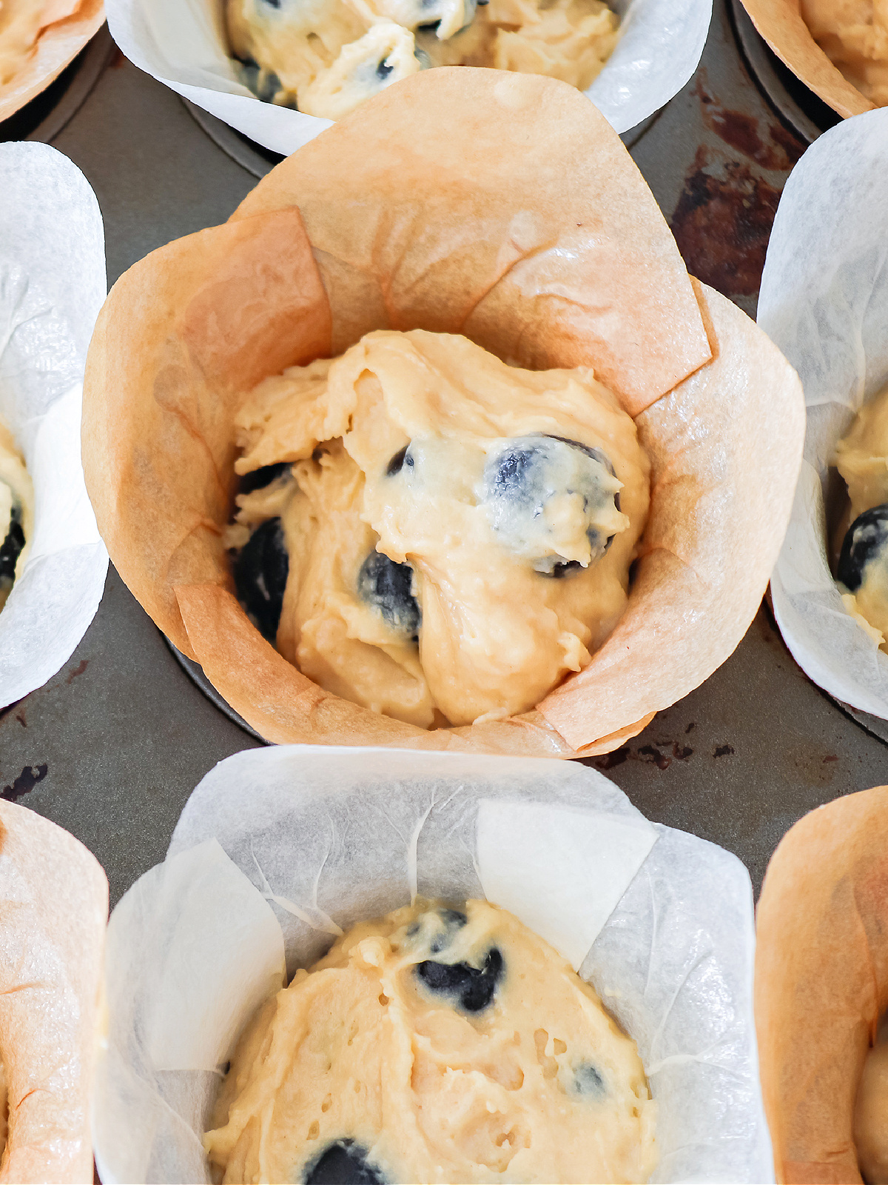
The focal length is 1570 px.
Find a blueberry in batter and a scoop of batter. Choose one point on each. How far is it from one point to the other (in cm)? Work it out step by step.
Blueberry in batter: pixel (263, 576), depth ≈ 20.9 cm
Scoop of batter: pixel (437, 525), depth ≈ 19.6 cm
Difference in the image plane ≈ 2.4 cm
Depth difference = 20.9 − 19.6 = 1.3 cm
Straight-line distance = √(difference in the image plane² + depth difference²) = √(2.4² + 1.3²) = 2.7 cm
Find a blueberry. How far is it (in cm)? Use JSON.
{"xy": [536, 487], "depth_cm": 19.5}
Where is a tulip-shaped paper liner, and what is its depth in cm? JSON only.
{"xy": [481, 275], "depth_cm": 21.0}
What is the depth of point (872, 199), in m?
0.21
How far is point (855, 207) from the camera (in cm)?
20.6
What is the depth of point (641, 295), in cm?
20.2
